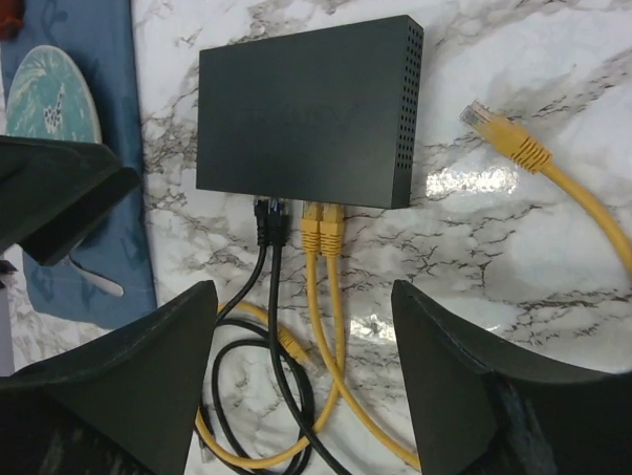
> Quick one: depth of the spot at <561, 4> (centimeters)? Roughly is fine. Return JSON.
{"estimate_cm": 19}
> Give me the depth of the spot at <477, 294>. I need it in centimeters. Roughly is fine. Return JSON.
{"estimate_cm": 22}
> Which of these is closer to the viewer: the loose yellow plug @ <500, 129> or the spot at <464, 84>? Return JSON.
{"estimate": "loose yellow plug @ <500, 129>"}
